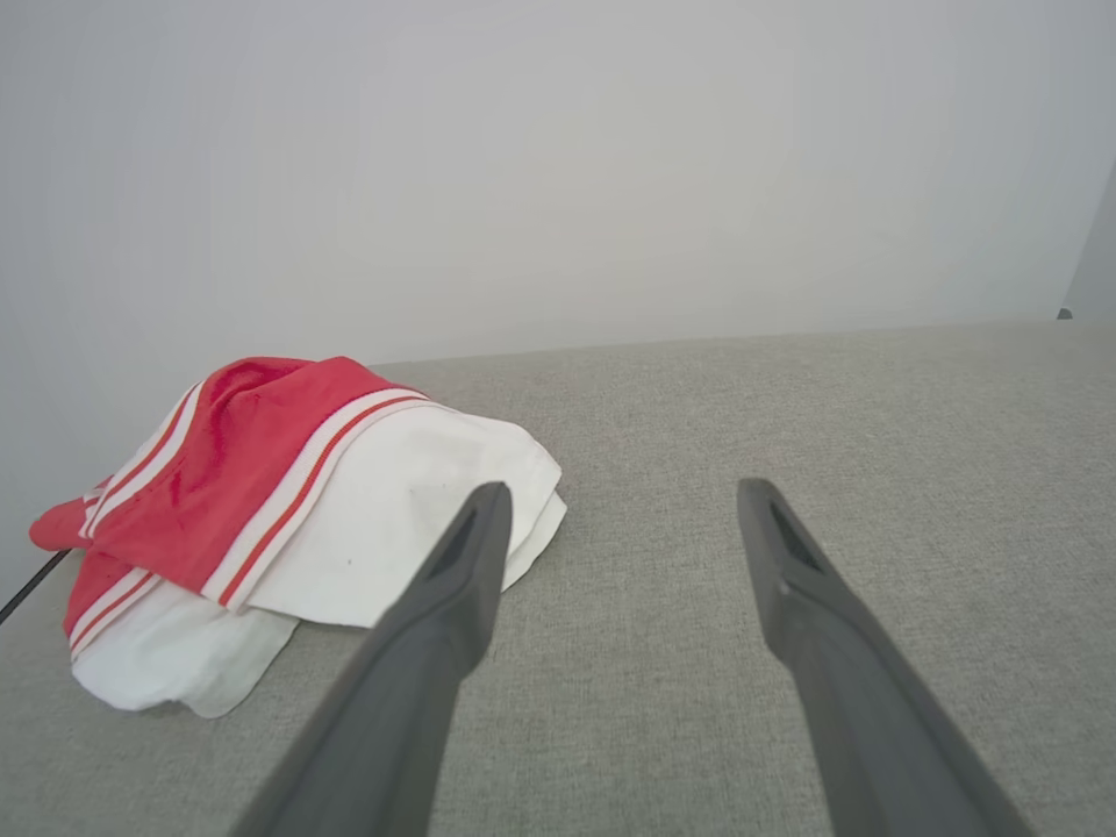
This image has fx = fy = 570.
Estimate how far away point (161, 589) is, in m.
0.225
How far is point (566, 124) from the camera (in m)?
0.514
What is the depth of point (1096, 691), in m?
0.188
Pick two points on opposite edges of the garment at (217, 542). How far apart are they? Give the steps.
Physical size: about 20.3 cm
Edge pixels: (69, 609), (492, 420)
Apparent size = sqrt((492 - 69)^2 + (609 - 420)^2) = 463 px
